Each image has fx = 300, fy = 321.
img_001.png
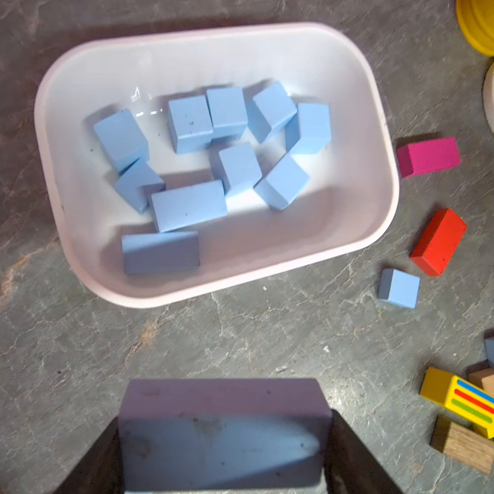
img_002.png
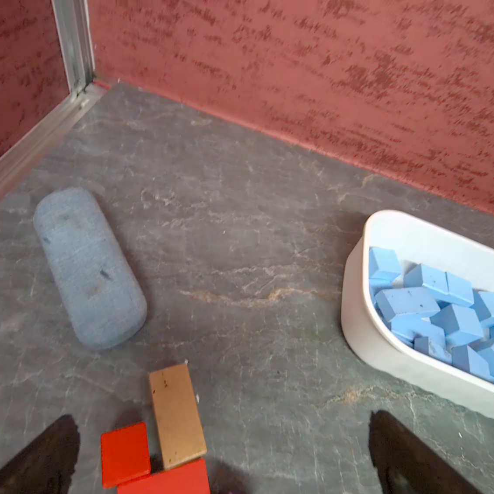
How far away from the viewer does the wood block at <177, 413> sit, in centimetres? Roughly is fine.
21cm
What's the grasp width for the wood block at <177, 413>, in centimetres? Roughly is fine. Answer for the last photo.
3cm
